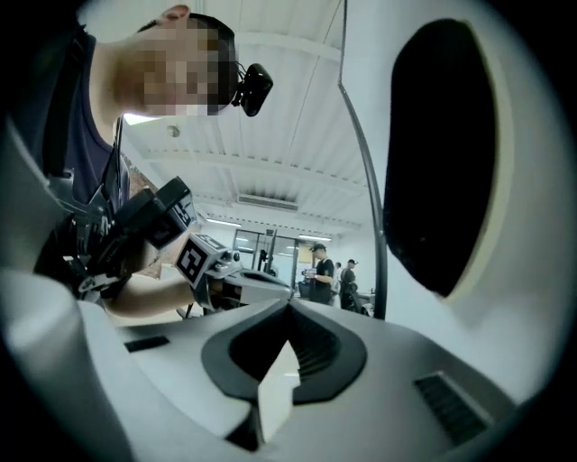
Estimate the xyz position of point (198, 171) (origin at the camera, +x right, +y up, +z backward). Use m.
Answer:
(-1.922, 1.225, -2.502)

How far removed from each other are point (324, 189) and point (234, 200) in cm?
226.1

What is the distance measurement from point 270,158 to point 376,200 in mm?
2362

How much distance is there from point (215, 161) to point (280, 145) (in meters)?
1.140

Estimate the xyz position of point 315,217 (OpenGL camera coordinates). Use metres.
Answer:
(0.854, 0.336, -4.123)

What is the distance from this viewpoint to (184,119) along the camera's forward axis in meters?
1.359

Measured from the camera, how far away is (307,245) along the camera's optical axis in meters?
4.878

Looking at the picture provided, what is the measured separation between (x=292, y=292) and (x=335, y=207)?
3600mm

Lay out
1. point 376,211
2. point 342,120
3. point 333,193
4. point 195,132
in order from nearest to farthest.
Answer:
point 376,211 → point 342,120 → point 195,132 → point 333,193

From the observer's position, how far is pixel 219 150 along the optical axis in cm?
199.9

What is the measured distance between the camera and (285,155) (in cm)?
206.7

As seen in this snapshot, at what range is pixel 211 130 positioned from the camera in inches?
63.37

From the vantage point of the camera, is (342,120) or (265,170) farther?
(265,170)

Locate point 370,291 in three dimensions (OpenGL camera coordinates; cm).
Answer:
(229.3, -174.9, -324.2)

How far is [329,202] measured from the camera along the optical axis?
3.304m

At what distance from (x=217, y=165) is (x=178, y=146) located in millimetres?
906

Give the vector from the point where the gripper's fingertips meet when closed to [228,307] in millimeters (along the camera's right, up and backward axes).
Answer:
(-89, -74, -86)

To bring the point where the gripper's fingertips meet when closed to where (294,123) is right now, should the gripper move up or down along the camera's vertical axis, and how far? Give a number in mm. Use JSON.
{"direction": "up", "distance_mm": 1419}

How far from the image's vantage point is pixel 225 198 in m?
3.491

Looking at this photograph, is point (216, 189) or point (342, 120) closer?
point (342, 120)

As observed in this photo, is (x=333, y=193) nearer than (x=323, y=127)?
No

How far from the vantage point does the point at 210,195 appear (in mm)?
3440

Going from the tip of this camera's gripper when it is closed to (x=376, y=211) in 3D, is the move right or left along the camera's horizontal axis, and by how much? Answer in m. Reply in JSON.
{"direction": "right", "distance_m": 0.106}

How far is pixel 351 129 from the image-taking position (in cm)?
145.5

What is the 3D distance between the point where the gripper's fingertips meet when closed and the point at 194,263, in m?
0.160

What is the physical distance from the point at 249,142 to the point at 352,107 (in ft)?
6.834

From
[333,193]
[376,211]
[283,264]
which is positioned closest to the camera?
[376,211]
